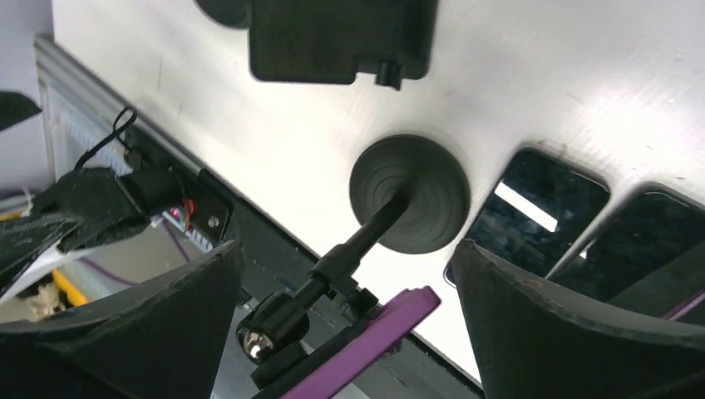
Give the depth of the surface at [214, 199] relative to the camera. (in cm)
approx. 46.4 cm
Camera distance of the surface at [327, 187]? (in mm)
approx. 375 mm
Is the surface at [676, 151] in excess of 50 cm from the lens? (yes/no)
no
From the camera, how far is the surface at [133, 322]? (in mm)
approx. 70 mm
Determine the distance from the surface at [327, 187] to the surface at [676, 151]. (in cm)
approx. 27.8 cm
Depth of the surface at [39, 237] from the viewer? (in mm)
approx. 193 mm
